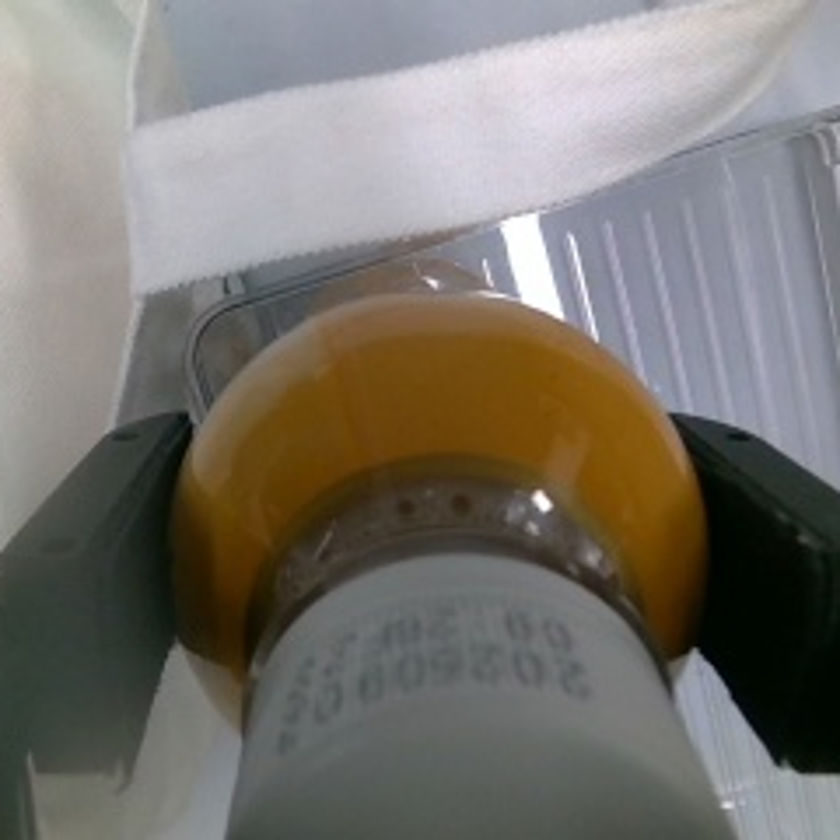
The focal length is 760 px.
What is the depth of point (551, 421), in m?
0.075
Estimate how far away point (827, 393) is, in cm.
20.7
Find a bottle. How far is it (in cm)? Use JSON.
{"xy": [442, 533], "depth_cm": 6.7}
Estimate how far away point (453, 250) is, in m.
0.198
